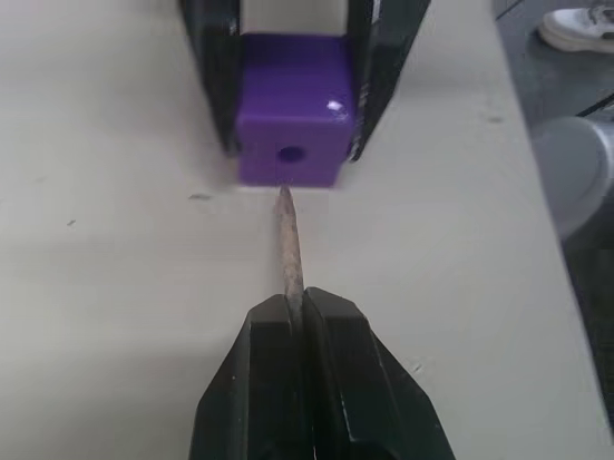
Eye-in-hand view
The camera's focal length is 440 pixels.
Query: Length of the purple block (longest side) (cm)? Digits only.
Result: 3.7
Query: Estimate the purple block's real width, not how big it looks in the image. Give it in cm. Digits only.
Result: 2.6
